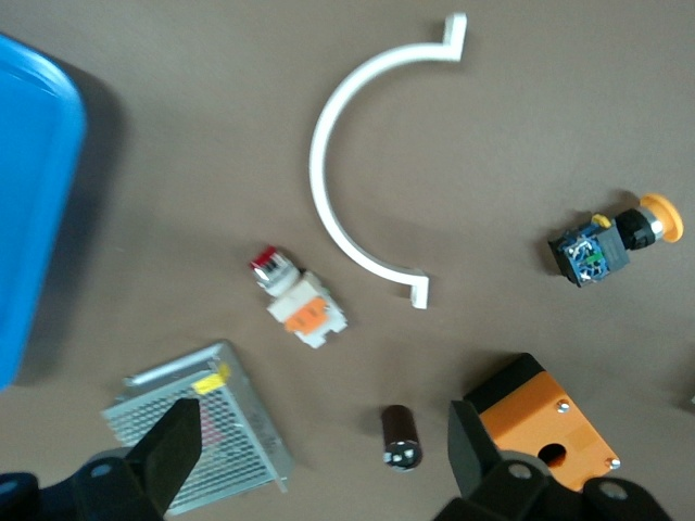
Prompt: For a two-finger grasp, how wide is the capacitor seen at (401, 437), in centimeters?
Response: 2.6 centimeters

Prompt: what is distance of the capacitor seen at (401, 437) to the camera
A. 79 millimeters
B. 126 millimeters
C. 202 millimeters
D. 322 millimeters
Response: D

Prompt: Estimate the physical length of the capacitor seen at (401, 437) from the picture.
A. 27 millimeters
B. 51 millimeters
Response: B

